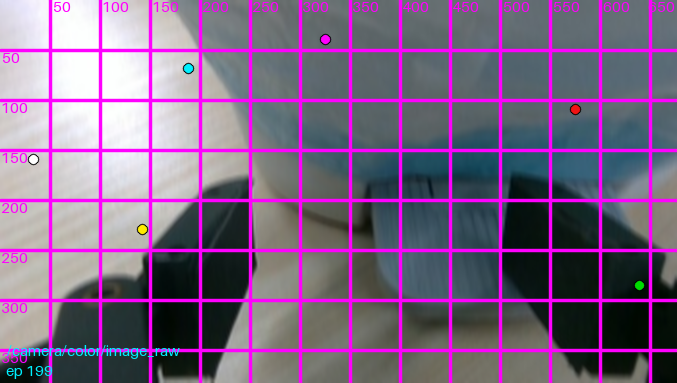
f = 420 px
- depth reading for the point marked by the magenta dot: 7.4 cm
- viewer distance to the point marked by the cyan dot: 21.0 cm
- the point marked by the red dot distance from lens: 7.2 cm
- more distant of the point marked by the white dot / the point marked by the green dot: the point marked by the white dot
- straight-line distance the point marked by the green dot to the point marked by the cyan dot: 20.4 cm
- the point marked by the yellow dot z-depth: 14.9 cm
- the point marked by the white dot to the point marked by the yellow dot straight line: 6.4 cm
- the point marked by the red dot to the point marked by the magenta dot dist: 4.6 cm
